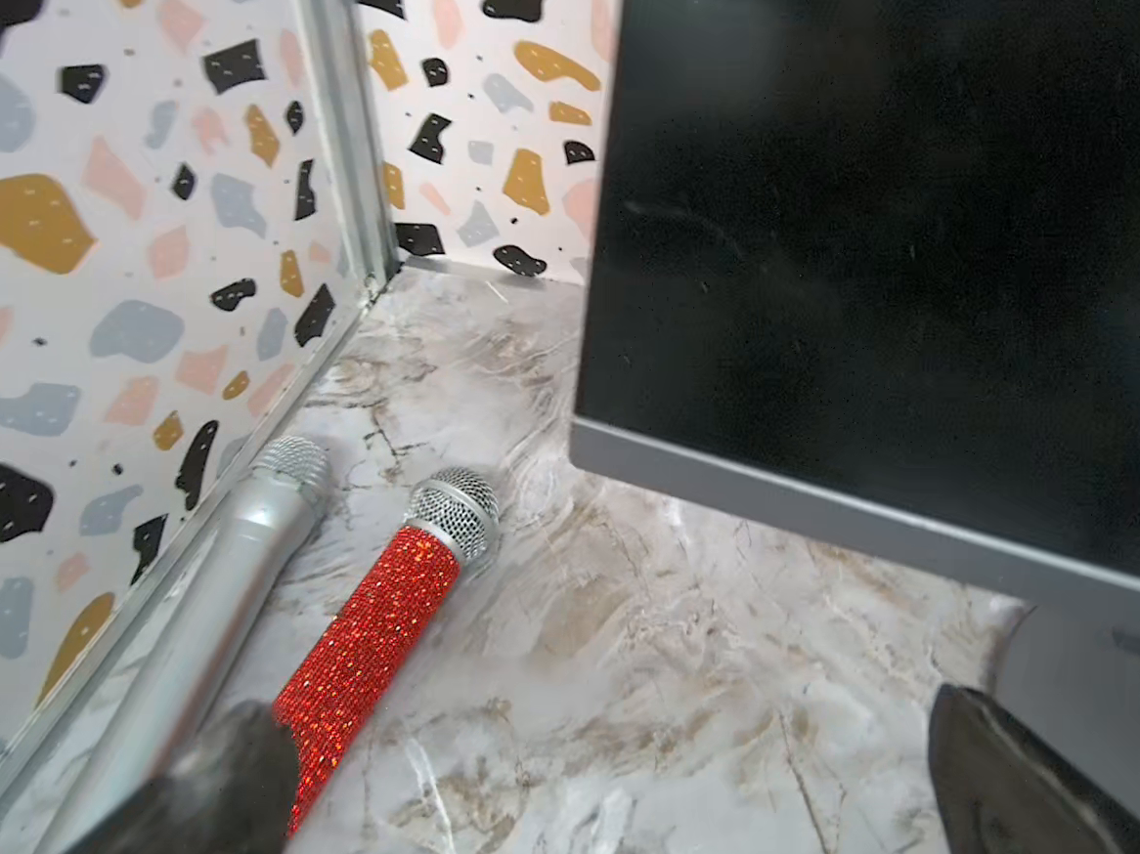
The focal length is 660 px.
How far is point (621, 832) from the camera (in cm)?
28.4
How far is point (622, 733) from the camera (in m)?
0.31
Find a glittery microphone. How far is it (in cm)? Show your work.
Location: (327, 701)
Opposite edges: (334, 619), (401, 664)
Size in pixels = sqrt((401 - 334)**2 + (664 - 619)**2) = 81 px
Real size ~ 3.6 cm
Depth = focal length * real size / size in pixels = 660 * 3.6 / 81 = 29.3 cm
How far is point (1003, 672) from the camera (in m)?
0.34
